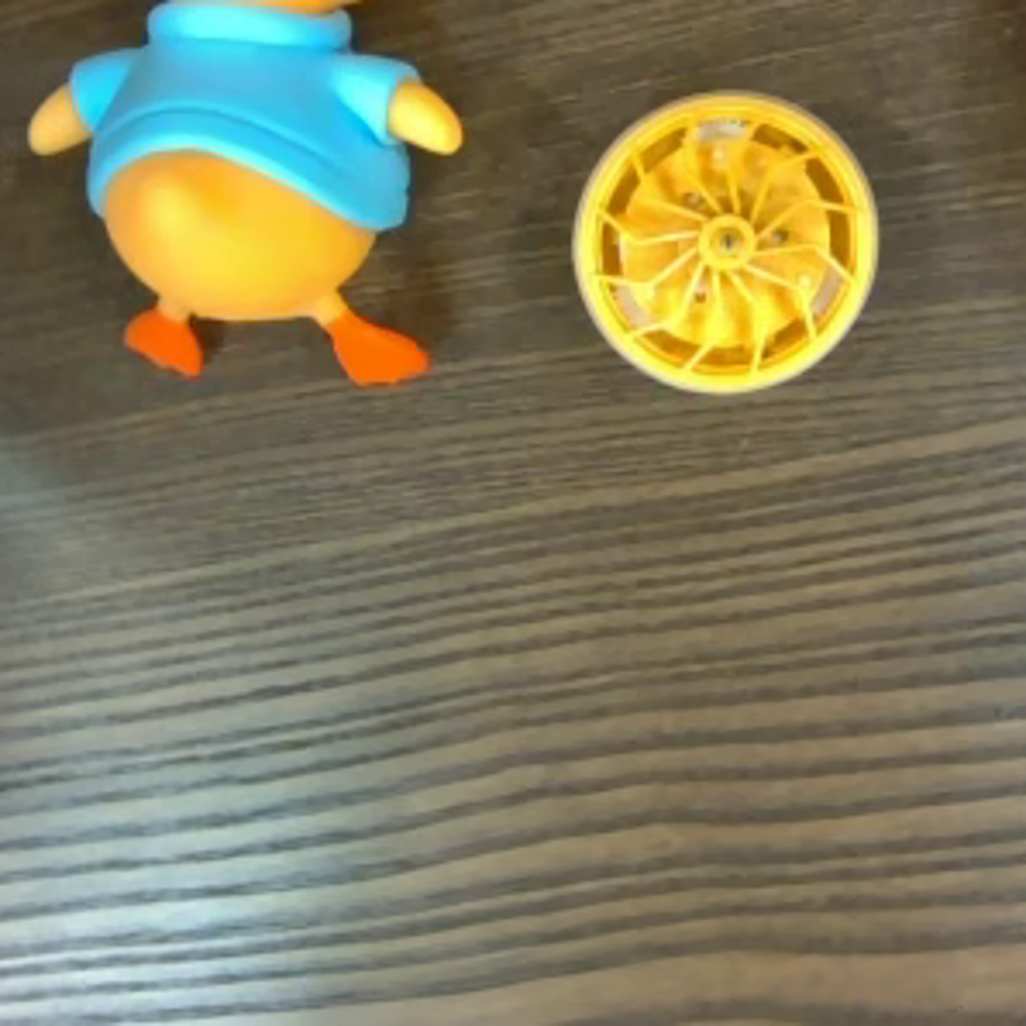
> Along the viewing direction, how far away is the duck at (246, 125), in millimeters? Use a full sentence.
The duck at (246, 125) sits 181 mm from the camera.
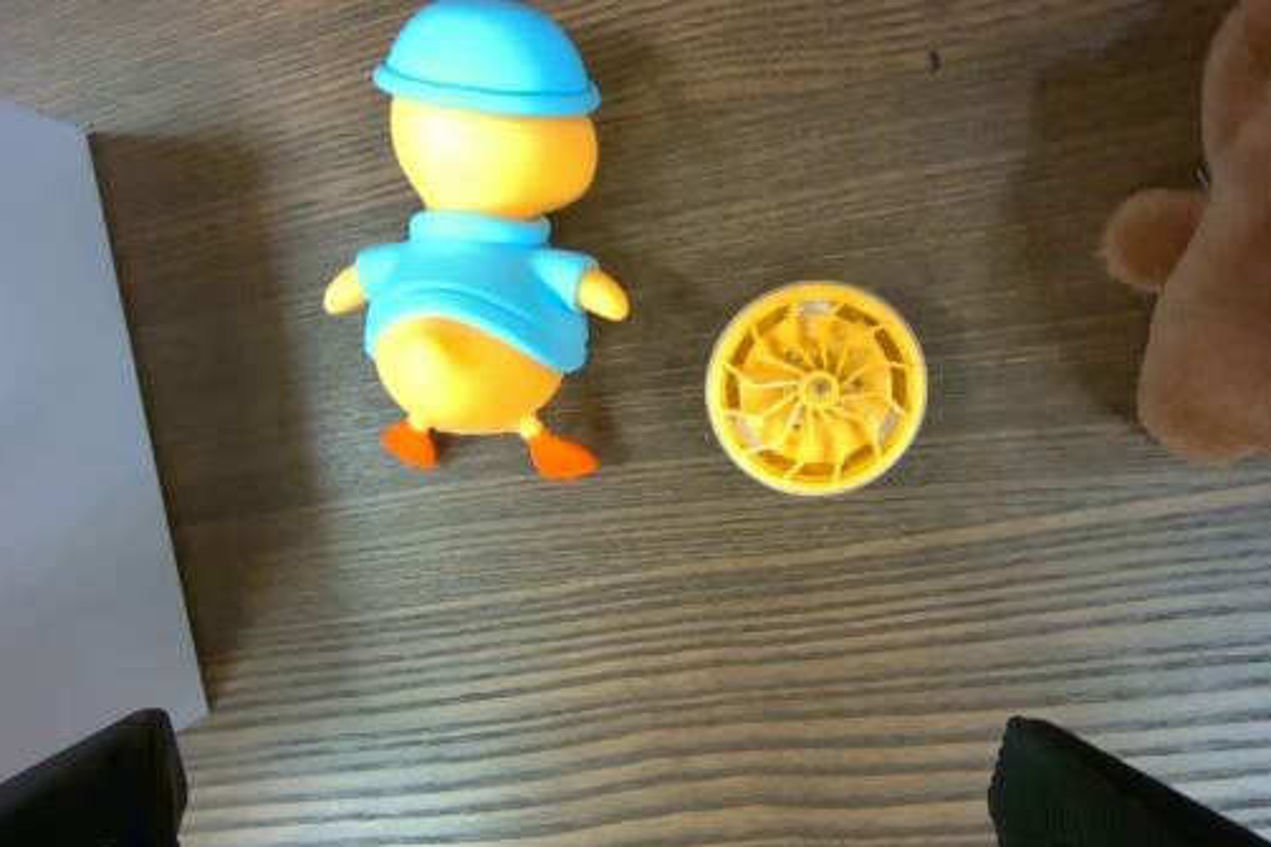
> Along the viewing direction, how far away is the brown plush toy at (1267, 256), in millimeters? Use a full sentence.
The brown plush toy at (1267, 256) sits 152 mm from the camera.
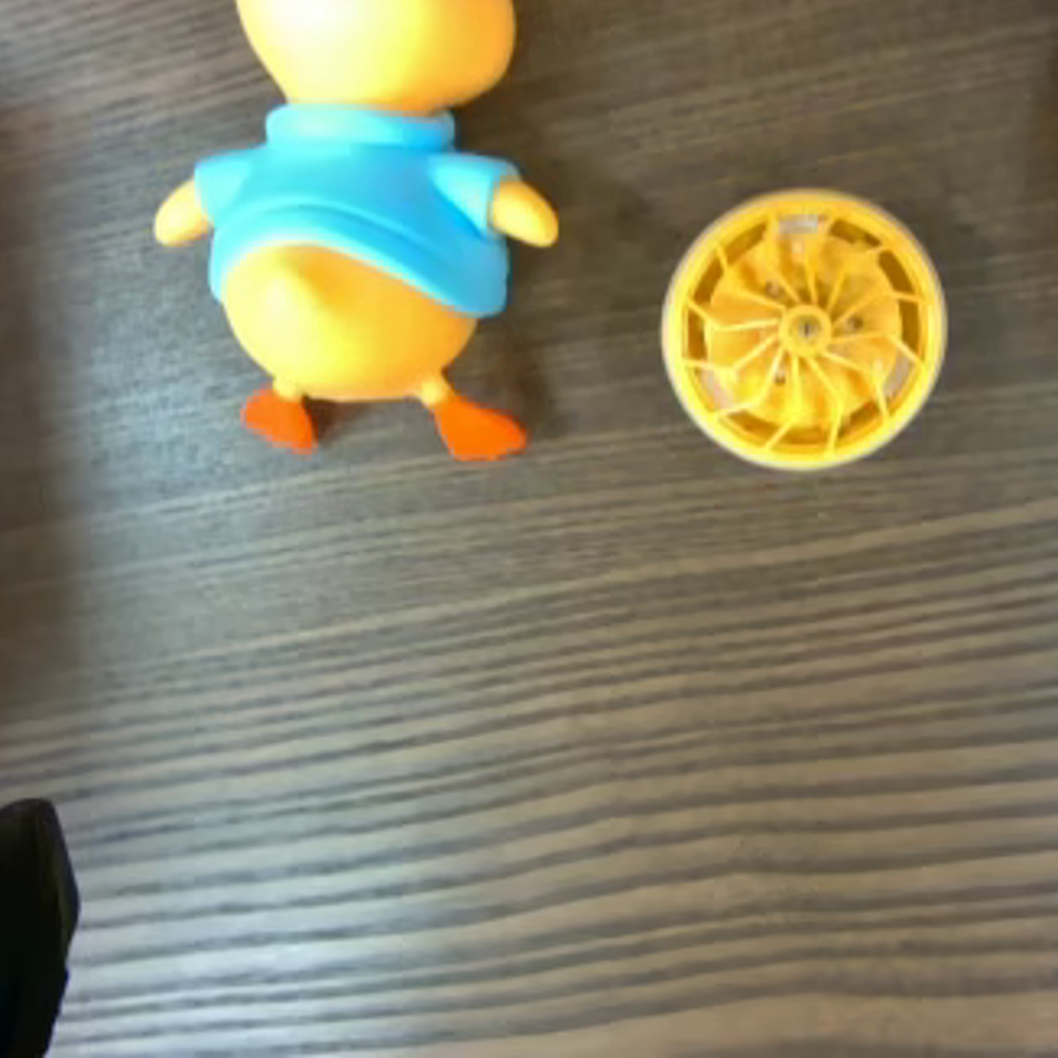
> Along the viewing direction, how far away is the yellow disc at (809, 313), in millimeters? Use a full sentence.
The yellow disc at (809, 313) sits 190 mm from the camera.
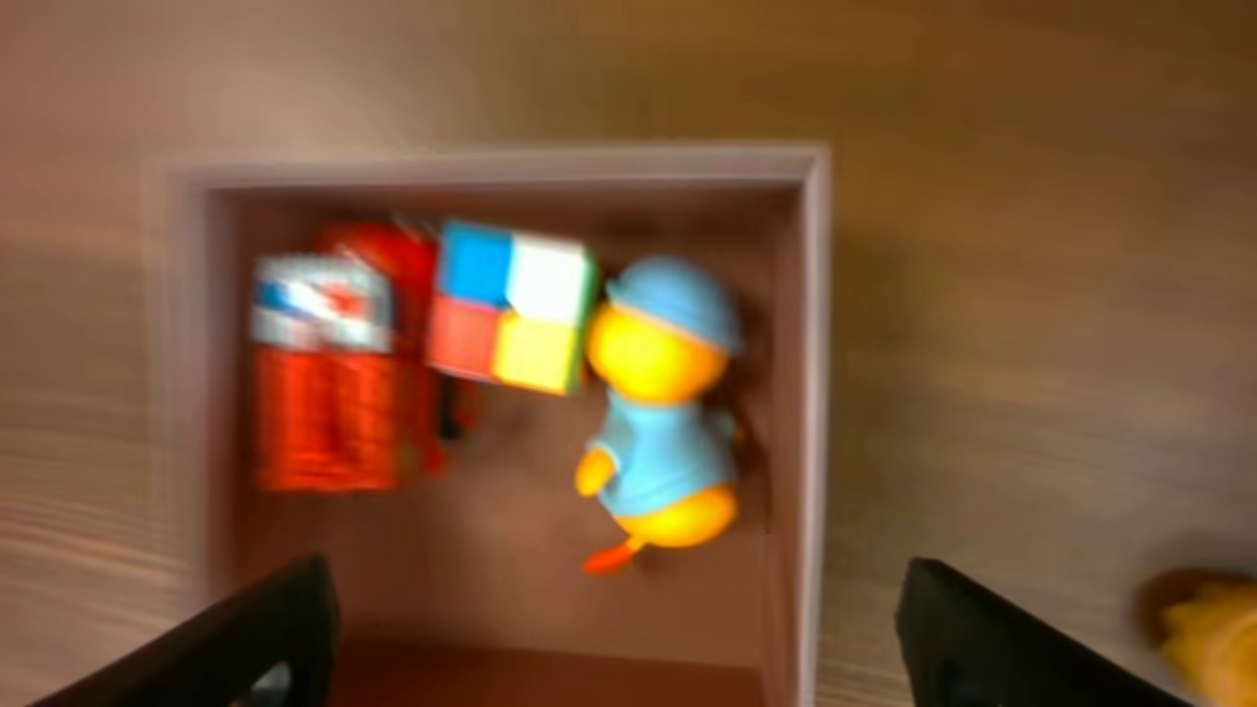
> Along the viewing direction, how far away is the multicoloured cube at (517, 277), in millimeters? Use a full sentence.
The multicoloured cube at (517, 277) sits 227 mm from the camera.
